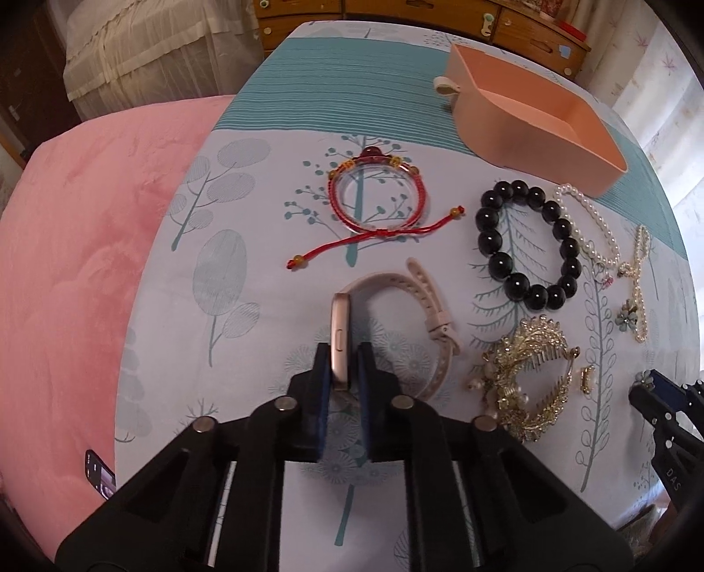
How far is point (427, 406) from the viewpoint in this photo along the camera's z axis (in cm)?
7.5

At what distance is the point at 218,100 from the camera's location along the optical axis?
42.0 centimetres

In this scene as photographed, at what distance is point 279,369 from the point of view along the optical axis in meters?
0.128

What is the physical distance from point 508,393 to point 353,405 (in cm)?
8.0

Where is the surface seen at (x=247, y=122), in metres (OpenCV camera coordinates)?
(-0.085, -0.134, 0.196)

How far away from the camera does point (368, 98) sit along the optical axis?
203 mm

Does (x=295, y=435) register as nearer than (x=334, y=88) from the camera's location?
Yes

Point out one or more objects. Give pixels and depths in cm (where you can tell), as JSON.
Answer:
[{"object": "red cord bracelet", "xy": [374, 198]}, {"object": "pink cushion", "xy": [88, 264]}, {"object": "pink-strapped watch", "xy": [341, 335], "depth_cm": 11.4}]

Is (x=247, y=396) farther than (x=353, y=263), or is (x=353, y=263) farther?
(x=353, y=263)

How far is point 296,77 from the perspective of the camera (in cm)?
22.3

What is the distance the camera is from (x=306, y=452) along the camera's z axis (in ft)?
0.214

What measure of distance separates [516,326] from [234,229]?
18.0 centimetres

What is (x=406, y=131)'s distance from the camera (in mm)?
185

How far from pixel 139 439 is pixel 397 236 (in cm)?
20.9

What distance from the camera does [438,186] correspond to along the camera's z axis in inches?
6.50

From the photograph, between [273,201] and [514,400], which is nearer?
[514,400]

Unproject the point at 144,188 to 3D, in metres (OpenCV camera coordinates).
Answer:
(-0.334, -0.147, 0.342)

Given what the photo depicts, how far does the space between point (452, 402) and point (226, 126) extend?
0.265 m
